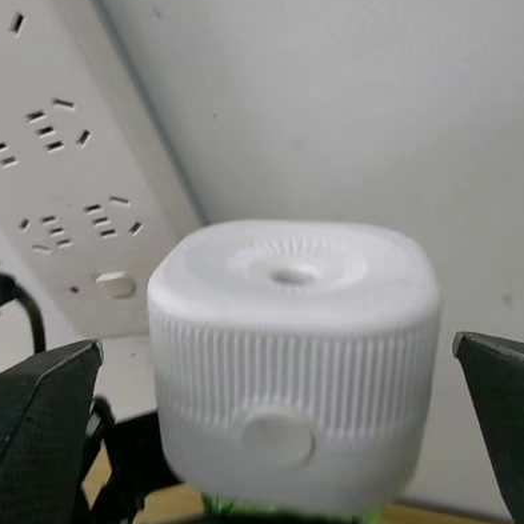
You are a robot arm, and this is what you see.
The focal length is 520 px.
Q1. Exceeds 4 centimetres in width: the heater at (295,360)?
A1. yep

